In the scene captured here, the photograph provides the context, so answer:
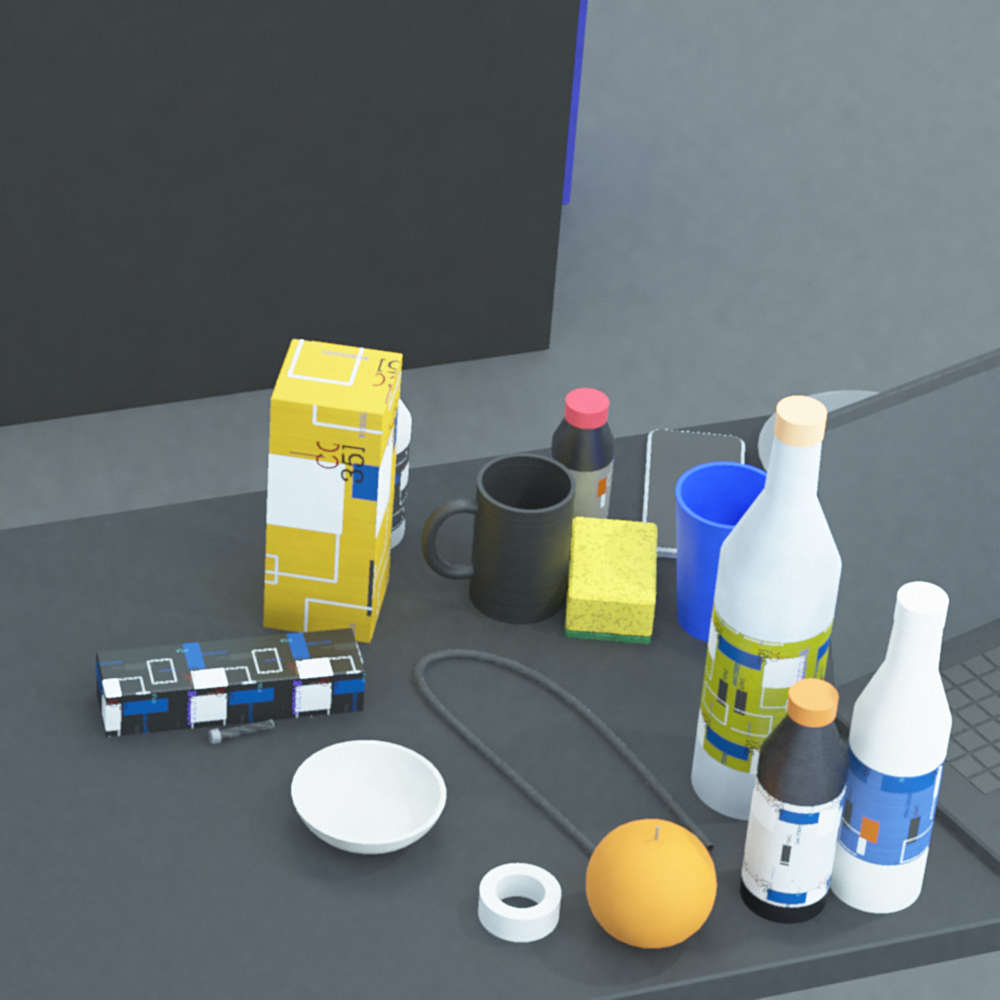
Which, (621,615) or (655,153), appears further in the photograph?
(655,153)

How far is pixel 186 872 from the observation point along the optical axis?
7.436 ft

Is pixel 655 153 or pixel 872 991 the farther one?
pixel 655 153

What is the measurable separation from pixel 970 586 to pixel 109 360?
6.238 ft

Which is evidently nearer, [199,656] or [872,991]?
[199,656]

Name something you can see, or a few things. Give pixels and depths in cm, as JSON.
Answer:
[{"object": "bolt", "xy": [239, 731], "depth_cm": 236.8}, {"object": "sponge", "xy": [611, 580], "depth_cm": 247.1}]

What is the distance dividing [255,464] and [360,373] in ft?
5.934

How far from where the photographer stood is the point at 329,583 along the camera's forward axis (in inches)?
95.78

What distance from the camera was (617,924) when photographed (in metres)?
2.206

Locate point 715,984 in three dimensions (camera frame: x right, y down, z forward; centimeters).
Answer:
(13.3, 30.0, 222.8)

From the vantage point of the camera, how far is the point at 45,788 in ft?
7.613

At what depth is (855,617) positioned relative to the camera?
2.415 metres

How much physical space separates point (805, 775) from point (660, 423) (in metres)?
2.115

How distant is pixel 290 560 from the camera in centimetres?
242.6

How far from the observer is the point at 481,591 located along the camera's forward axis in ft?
8.147

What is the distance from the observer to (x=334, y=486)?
7.820ft

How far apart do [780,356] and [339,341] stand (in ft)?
1.814

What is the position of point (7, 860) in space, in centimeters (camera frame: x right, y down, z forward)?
(-31.0, 22.7, 226.5)
